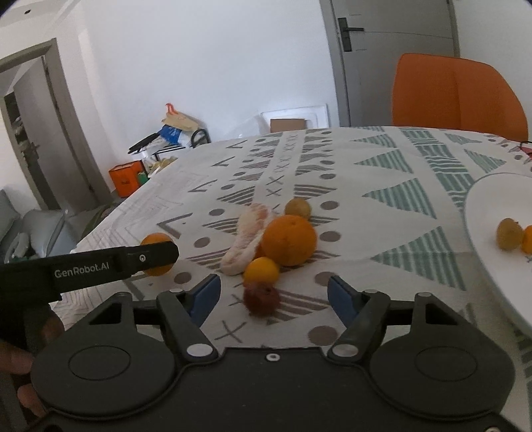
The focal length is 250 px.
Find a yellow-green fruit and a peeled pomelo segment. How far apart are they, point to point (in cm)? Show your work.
Yellow-green fruit: pixel (298, 208), depth ≈ 23.1 cm
Peeled pomelo segment: pixel (247, 239), depth ≈ 21.5 cm
Difference across the image ≈ 5.4 cm
Depth difference = 23.1 − 21.5 = 1.6 cm
Straight-line distance = √(difference across the image² + depth difference²) = √(5.4² + 1.6²) = 5.6 cm
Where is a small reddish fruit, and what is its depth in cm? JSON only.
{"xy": [261, 298], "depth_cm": 15.8}
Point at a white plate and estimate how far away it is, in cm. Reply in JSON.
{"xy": [482, 213], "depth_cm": 15.4}
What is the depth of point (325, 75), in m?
1.391
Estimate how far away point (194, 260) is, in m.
0.229
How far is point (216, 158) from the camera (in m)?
0.444
